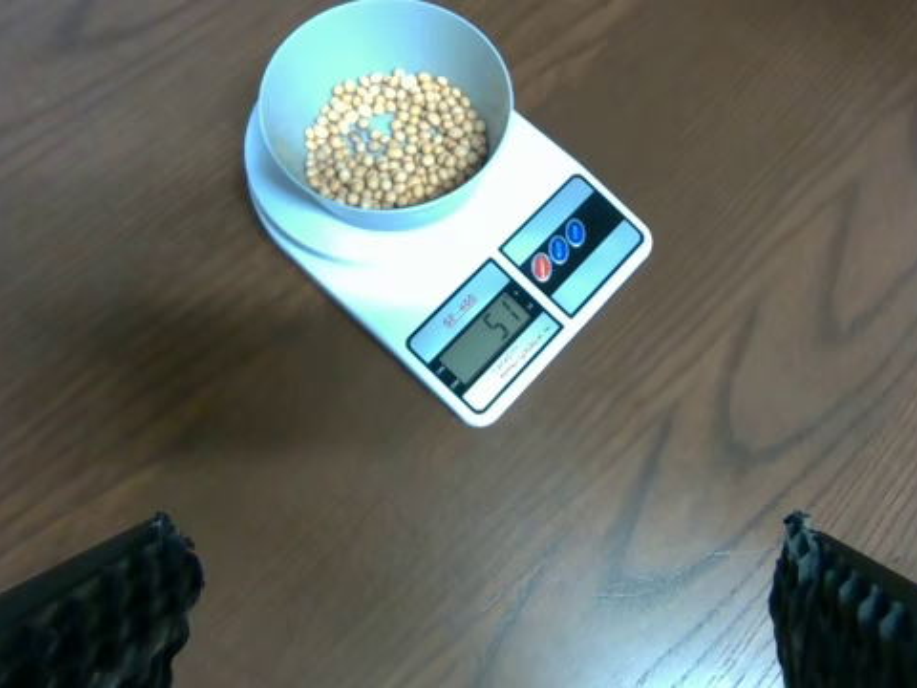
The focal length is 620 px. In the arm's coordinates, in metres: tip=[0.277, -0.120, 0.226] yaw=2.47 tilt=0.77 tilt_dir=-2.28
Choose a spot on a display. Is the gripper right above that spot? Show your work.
Display: at (505, 318)
Spot straight below the gripper: (468, 551)
Error right in the picture ≈ 0.017 m
Error up in the picture ≈ 0.121 m
Picture right, in the arm's axes = (cos(yaw), sin(yaw)) = (cos(2.47), sin(2.47)) = (-0.783, 0.622)
Picture up, in the arm's axes = (-sin(yaw), cos(yaw)) = (-0.622, -0.783)
Move = error right × picture right + error up × picture up = 0.017 × (-0.783, 0.622) + 0.121 × (-0.622, -0.783) = (-0.089, -0.084) m
Goal = tip + move = (0.277, -0.120) + (-0.089, -0.084) = (0.188, -0.204) m
Length of the move = √((-0.089)² + (-0.084)²) = 0.122 m
Lined up (within 0.02 m)? 0.122 ≥ 0.02, so no
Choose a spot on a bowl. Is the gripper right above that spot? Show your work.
Bowl: at (367, 37)
Spot straight below the gripper: (468, 551)
Error right in the picture ≈ -0.059 m
Error up in the picture ≈ 0.256 m
Picture right, in the arm's axes = (cos(yaw), sin(yaw)) = (cos(2.47), sin(2.47)) = (-0.783, 0.622)
Picture up, in the arm's axes = (-sin(yaw), cos(yaw)) = (-0.622, -0.783)
Move = error right × picture right + error up × picture up = -0.059 × (-0.783, 0.622) + 0.256 × (-0.622, -0.783) = (-0.113, -0.237) m
Goal = tip + move = (0.277, -0.120) + (-0.113, -0.237) = (0.164, -0.357) m
Length of the move = √((-0.113)² + (-0.237)²) = 0.263 m
Lined up (within 0.02 m)? 0.263 ≥ 0.02, so no
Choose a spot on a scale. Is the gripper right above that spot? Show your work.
Scale: at (474, 289)
Spot straight below the gripper: (468, 551)
Error right in the picture ≈ 0.000 m
Error up in the picture ≈ 0.134 m
Picture right, in the arm's axes = (cos(yaw), sin(yaw)) = (cos(2.47), sin(2.47)) = (-0.783, 0.622)
Picture up, in the arm's axes = (-sin(yaw), cos(yaw)) = (-0.622, -0.783)
Move = error right × picture right + error up × picture up = 0.000 × (-0.783, 0.622) + 0.134 × (-0.622, -0.783) = (-0.083, -0.105) m
Goal = tip + move = (0.277, -0.120) + (-0.083, -0.105) = (0.194, -0.225) m
Length of the move = √((-0.083)² + (-0.105)²) = 0.134 m
Lined up (within 0.02 m)? 0.134 ≥ 0.02, so no
